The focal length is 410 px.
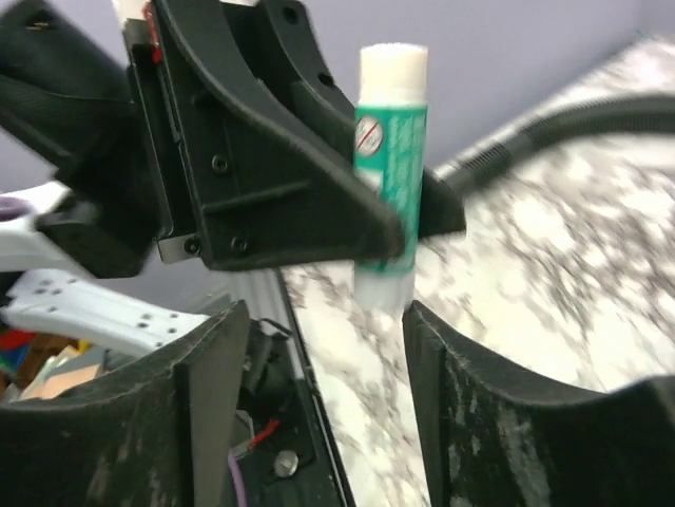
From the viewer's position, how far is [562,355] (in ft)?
1.368

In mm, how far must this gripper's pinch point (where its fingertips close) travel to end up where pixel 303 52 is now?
100

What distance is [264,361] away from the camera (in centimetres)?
46.6

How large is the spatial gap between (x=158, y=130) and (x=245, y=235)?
52 millimetres

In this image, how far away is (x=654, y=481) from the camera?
33 millimetres

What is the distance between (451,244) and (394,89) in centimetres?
48.9

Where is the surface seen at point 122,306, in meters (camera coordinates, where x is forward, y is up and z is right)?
(0.429, -0.053, -0.228)

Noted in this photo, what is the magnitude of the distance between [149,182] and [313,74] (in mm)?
108

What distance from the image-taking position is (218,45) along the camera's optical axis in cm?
13.6

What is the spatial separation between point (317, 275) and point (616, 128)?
47.1 cm

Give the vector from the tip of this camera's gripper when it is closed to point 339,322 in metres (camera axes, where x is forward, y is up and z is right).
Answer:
(0.429, -0.073, 0.003)

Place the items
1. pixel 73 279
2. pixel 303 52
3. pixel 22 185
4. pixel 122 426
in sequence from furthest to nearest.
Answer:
pixel 22 185 → pixel 73 279 → pixel 303 52 → pixel 122 426

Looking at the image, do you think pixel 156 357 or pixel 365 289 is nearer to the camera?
pixel 156 357

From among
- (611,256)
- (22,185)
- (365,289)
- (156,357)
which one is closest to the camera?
(156,357)

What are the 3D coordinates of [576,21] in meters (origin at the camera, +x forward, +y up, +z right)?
(0.664, 0.382, 0.383)

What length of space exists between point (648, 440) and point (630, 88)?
757 mm

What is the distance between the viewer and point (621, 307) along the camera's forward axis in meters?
0.419

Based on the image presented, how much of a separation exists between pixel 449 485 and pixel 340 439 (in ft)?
1.368

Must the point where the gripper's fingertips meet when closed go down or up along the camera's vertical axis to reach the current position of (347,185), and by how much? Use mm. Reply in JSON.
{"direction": "up", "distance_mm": 39}

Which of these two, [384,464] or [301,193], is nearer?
[301,193]

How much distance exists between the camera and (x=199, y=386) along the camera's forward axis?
0.096 m

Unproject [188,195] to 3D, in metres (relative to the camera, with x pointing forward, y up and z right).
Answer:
(0.161, 0.024, -0.060)

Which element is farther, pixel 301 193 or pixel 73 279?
pixel 73 279

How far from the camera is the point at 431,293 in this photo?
0.539 metres

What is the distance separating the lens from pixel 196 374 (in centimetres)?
9.3

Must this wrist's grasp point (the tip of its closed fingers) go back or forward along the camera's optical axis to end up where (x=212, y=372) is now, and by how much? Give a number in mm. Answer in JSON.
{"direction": "back", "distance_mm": 45}

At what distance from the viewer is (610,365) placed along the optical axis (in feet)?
1.283
